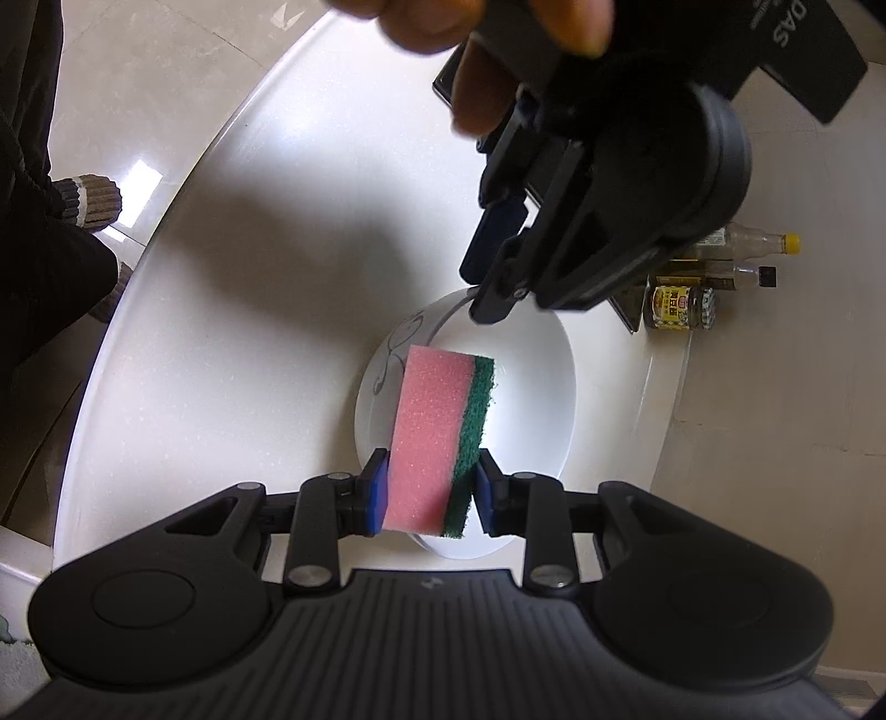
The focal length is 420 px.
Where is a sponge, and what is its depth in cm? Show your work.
Location: (438, 438)
Edges: (421, 534), (453, 352)
Size in pixels = √((453 − 421)² + (534 − 352)²) = 185 px
True size ≈ 6.1 cm
Distance = focal length × true size ÷ size in pixels = 420 × 6.1 ÷ 185 = 13.8 cm
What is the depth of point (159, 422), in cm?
17.9
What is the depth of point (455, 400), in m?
0.133
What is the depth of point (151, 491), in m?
0.177
